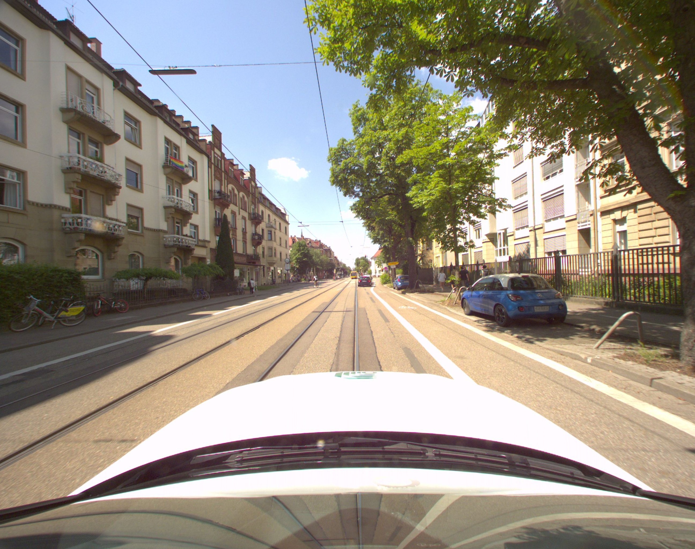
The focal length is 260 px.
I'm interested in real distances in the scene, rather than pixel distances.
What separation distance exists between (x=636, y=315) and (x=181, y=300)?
65.1ft

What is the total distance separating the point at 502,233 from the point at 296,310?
24.5 meters

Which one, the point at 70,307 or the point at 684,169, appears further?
the point at 70,307

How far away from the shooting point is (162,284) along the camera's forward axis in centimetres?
1937

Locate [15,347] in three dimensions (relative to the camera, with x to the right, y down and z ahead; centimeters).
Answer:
(-836, 183, 644)

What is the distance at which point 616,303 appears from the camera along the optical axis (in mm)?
8849

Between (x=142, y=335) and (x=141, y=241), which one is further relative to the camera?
(x=141, y=241)

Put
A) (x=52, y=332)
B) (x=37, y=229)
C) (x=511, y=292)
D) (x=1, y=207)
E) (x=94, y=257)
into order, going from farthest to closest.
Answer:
(x=94, y=257), (x=37, y=229), (x=1, y=207), (x=52, y=332), (x=511, y=292)

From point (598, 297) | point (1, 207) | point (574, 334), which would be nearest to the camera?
point (574, 334)

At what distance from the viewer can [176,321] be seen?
32.7 ft

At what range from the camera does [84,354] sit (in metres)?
5.71

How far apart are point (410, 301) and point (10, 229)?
68.4 ft

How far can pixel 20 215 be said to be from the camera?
44.2 feet

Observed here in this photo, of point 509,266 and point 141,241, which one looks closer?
point 509,266

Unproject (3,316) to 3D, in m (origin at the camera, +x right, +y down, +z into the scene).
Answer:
(-10.99, 1.34, 8.18)

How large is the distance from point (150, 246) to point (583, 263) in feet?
107

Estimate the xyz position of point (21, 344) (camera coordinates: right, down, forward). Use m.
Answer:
(-8.55, 1.82, 6.72)

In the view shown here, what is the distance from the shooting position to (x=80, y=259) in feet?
60.3

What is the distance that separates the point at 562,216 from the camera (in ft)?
61.8

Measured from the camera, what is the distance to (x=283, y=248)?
204ft

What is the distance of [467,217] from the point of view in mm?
13917

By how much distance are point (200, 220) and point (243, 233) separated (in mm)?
10965

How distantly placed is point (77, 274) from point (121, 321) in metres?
2.75
